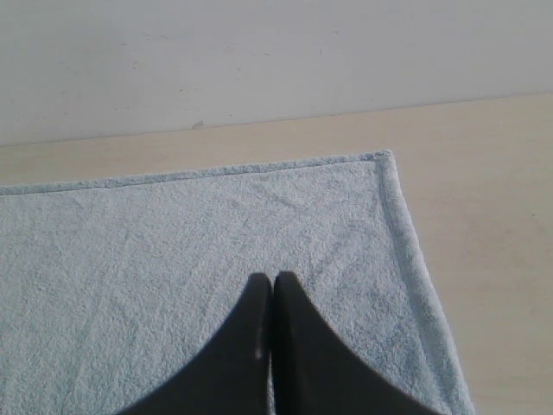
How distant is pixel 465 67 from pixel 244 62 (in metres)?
0.319

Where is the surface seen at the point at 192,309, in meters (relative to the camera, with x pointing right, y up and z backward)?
(-0.071, -0.103, -0.365)

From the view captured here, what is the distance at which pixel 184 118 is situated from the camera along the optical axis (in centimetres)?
71.4

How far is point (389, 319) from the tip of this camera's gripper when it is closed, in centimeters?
23.6

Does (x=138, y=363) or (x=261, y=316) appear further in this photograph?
(x=138, y=363)

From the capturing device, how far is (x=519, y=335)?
11.84 inches

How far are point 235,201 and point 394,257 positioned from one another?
196 mm

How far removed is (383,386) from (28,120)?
2.737ft

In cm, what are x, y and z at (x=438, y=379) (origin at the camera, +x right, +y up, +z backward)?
(10.9, -12.7, -28.6)

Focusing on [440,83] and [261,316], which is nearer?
[261,316]

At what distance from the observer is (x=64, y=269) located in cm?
43.7

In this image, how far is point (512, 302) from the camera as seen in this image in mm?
325

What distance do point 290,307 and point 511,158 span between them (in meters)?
0.471

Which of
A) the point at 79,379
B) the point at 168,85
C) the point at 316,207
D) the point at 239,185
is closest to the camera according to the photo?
the point at 79,379

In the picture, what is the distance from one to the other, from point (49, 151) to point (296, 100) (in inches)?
16.52

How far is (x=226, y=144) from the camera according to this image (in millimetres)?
633

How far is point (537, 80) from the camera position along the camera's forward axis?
604mm

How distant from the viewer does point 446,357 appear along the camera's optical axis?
0.297 meters

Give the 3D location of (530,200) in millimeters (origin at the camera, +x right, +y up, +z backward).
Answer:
(248, -12, -417)

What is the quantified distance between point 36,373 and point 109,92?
485 mm

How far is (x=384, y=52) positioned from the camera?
0.611 meters

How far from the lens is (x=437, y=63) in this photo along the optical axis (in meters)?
0.609

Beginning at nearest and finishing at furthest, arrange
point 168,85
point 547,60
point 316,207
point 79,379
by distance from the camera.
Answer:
point 79,379 → point 316,207 → point 547,60 → point 168,85

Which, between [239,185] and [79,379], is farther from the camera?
[239,185]

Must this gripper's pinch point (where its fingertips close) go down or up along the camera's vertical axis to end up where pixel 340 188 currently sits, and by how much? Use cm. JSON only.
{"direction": "up", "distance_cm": 3.1}

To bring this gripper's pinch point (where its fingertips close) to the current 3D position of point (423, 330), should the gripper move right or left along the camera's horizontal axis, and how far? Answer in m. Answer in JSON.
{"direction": "right", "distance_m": 0.110}

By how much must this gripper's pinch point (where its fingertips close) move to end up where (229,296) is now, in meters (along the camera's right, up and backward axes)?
(-0.039, -0.062, -0.251)
